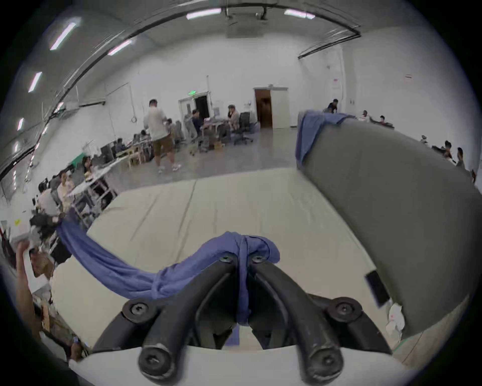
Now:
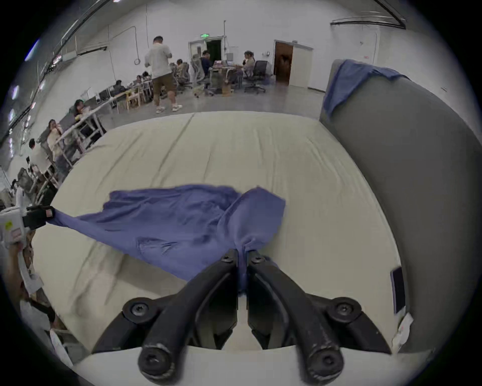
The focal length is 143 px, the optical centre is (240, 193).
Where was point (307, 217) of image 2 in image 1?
[286, 249]
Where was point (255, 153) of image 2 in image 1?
[247, 211]
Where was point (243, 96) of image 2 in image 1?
[233, 149]
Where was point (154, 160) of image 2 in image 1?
[173, 223]
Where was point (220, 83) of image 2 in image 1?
[212, 139]
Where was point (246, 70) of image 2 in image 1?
[232, 123]
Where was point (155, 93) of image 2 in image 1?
[155, 154]
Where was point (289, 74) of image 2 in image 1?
[271, 118]
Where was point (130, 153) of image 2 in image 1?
[151, 216]
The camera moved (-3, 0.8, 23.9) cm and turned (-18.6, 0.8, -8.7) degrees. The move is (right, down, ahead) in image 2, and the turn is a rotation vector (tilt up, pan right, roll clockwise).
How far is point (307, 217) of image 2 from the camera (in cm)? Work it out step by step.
Match in image 1: (286, 249)
Lens distortion: too large to triangulate
Depth ≈ 39.0 cm
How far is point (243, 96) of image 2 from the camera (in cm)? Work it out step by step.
Match in image 1: (233, 149)
Lens distortion: too large to triangulate
Depth ≈ 306.6 cm
